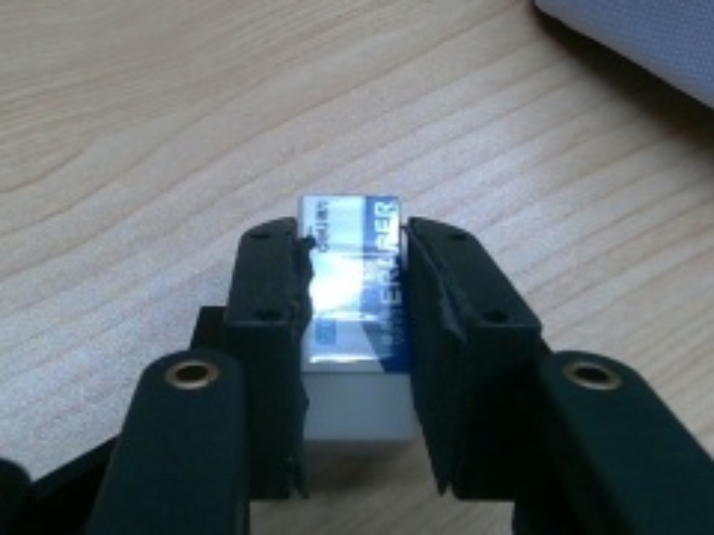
Find the distance between the point at (25, 411) and the camera.
Options: 2.7cm | 4.2cm | 10.1cm | 6.5cm
Answer:
10.1cm
Please give distance of the eraser at (352, 289) from the point at (644, 96).
Options: 35.0cm | 18.2cm | 9.5cm | 67.3cm
Answer:
9.5cm
In this photo, does the eraser at (352, 289) lie less than 4cm from the point the shot was taken from?
Options: No | Yes
Answer:
No
So how far away from us is the point at (644, 96) in this picture?
Options: 8.1cm | 4.3cm | 28.6cm | 15.2cm
Answer:
15.2cm
In the actual world, the point at (25, 411) is how far from the point at (507, 4)?
Options: 56.5cm | 7.1cm | 14.2cm | 28.3cm
Answer:
14.2cm
Order the point at (450, 4) and the point at (596, 411) by distance to the camera: which is closest?
Options: the point at (596, 411) | the point at (450, 4)
Answer:
the point at (596, 411)
Is it more than 9cm from the camera to the point at (545, 260)?
Options: No | Yes
Answer:
Yes
